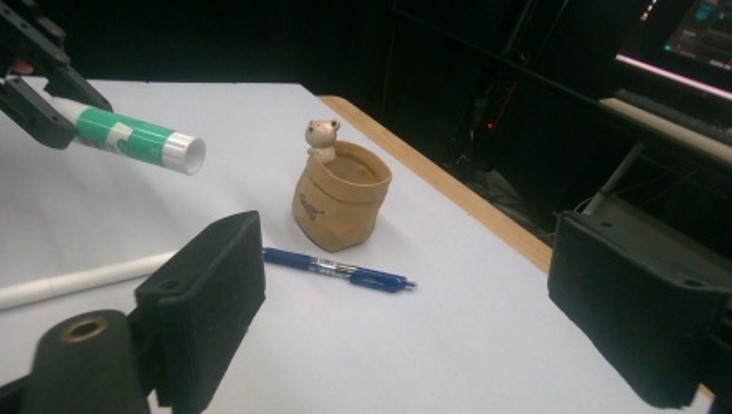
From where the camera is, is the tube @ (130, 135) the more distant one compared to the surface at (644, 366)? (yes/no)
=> Yes.
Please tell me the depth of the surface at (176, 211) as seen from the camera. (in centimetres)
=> Approx. 33.0 cm.
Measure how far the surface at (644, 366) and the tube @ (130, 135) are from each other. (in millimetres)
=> Approx. 260 mm.
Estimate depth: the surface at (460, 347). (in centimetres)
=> Approx. 29.9 cm.
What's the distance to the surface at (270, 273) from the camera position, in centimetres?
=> Approx. 30.4 cm.
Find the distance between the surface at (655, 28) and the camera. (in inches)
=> Approx. 51.1 in.
